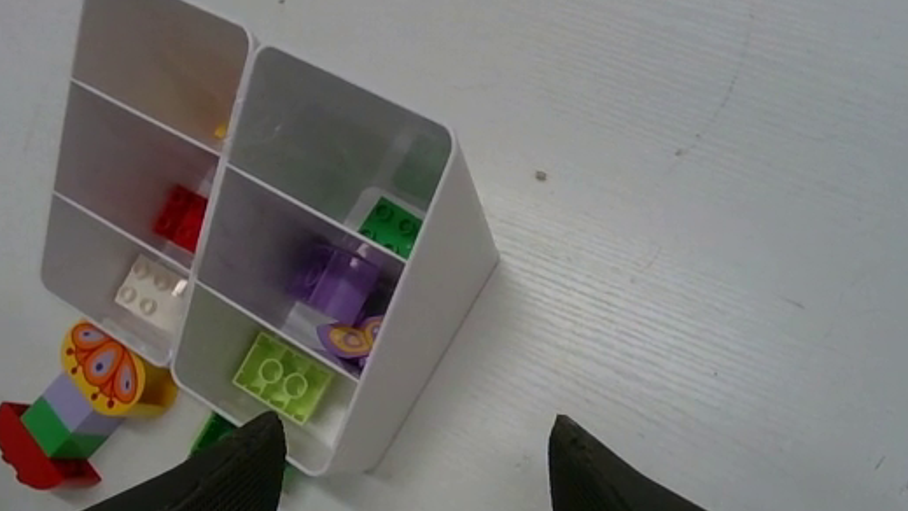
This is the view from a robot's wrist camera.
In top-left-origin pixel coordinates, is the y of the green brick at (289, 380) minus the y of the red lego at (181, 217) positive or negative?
Positive.
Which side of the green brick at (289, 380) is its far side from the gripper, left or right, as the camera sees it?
Left.
